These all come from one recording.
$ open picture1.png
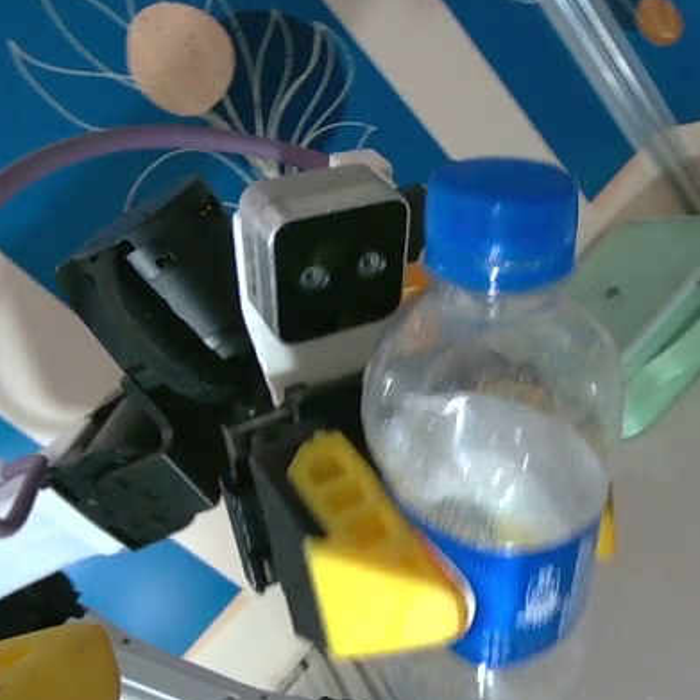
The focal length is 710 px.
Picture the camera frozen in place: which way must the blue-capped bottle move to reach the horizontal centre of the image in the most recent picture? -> Left.
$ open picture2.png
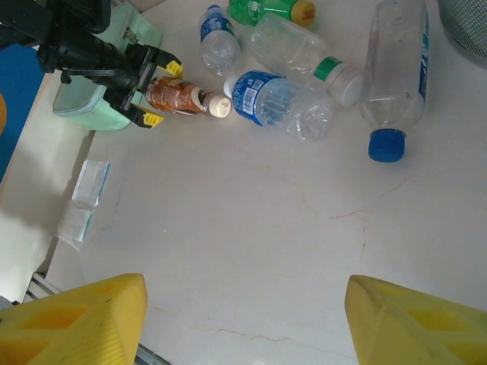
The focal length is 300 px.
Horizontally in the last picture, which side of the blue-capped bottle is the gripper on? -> Left.
